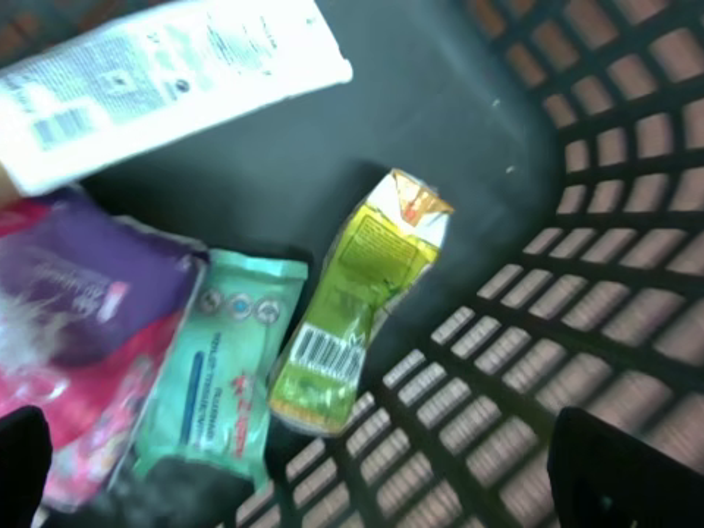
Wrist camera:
**Question:** Quick one: is the packet located at 387,242 leftward of the tool tip?
**Answer:** no

**Question:** Horizontal and vertical move so the jaws point at the basket located at 563,107? Give it in centimeters.
**Answer:** right: 15.1cm and up: 3.6cm

**Question:** How far forward until the jaws are level with the packet located at 387,242? Give it in centimeters.
**Answer:** approx. 14.2cm

**Question:** What distance along the pointing axis separates the jaws from the basket located at 563,107? Give it in centimeters.
**Answer:** approx. 20.3cm

